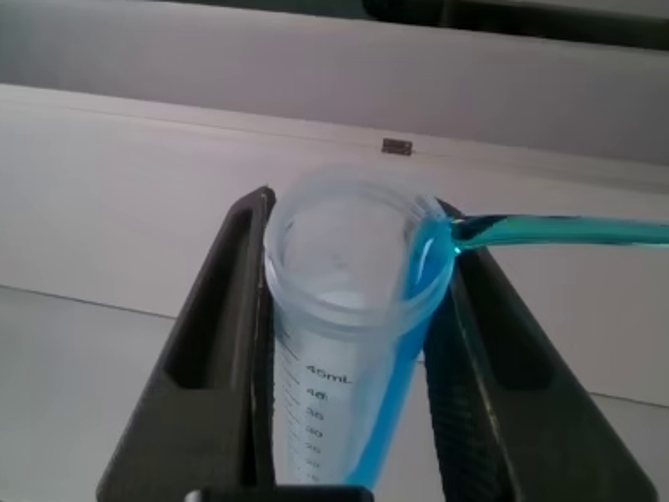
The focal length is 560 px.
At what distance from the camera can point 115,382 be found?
1.07 meters

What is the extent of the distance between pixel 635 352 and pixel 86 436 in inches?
38.76

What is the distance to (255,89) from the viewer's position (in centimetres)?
106.1

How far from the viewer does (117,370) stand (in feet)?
3.53

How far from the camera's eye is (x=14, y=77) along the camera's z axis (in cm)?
112.4

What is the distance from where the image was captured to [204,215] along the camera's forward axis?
93.5 centimetres

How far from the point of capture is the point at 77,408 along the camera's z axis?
3.504 feet

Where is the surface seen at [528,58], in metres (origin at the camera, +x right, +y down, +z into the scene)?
(0.325, -0.325, 0.966)

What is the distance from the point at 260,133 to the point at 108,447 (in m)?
0.67

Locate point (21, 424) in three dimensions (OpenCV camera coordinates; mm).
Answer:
(-618, 343, 1069)

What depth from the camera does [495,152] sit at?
0.83m

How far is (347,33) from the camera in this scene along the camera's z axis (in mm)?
982

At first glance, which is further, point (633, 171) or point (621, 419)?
point (621, 419)

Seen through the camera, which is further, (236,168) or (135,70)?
(135,70)

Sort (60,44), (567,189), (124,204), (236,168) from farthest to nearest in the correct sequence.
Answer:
(60,44), (124,204), (236,168), (567,189)

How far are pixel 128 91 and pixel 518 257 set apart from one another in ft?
2.64

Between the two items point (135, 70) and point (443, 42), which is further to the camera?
point (135, 70)

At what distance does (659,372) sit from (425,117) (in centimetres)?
57.5

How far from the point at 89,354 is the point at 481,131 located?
86.4 centimetres

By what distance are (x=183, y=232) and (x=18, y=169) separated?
31.5 cm

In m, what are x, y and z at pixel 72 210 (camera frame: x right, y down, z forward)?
(-0.471, -0.074, 0.972)

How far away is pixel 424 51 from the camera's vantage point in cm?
98.0

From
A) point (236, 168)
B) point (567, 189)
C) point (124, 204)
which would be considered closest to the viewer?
point (567, 189)
